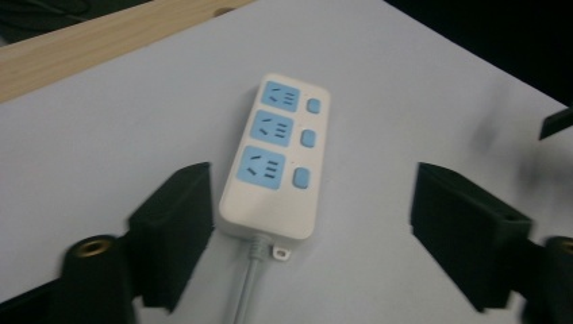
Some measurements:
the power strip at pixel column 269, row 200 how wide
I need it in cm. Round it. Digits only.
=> 7
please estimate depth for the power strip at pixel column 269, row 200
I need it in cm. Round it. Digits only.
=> 22
